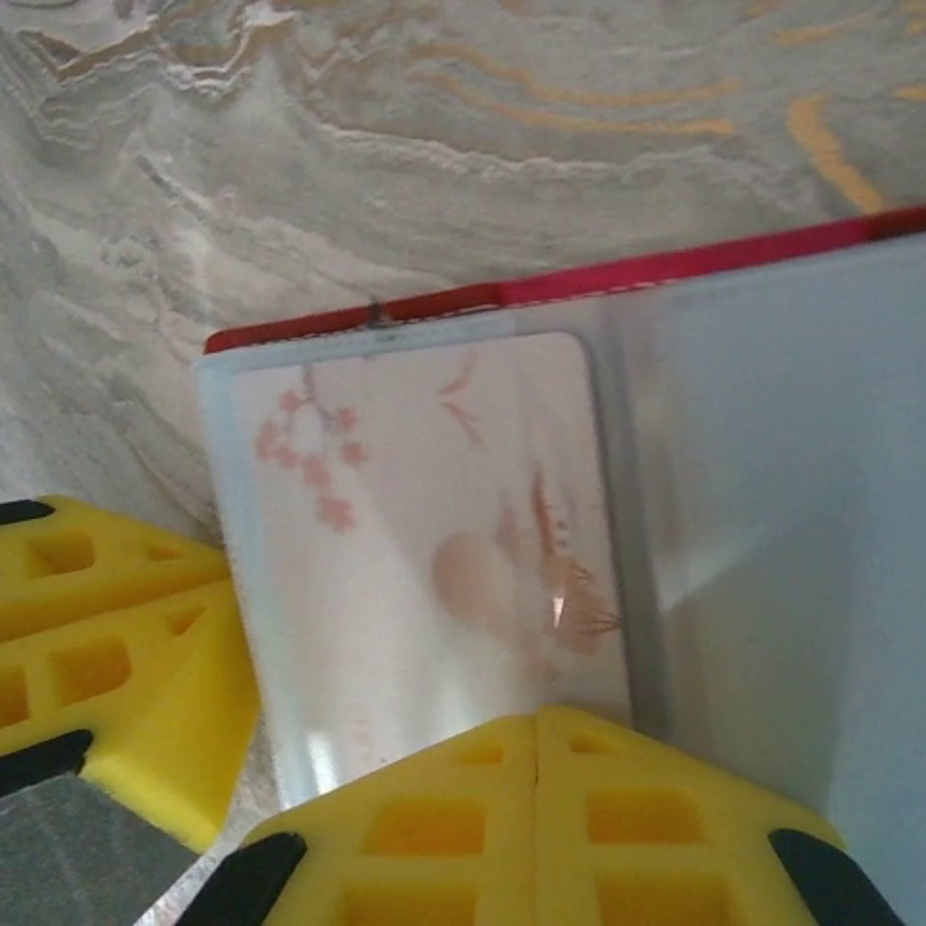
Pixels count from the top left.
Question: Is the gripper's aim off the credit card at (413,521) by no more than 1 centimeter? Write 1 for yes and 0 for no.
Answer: 0

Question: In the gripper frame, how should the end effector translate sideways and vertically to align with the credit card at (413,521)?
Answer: left by 0.016 m; up by 0.023 m

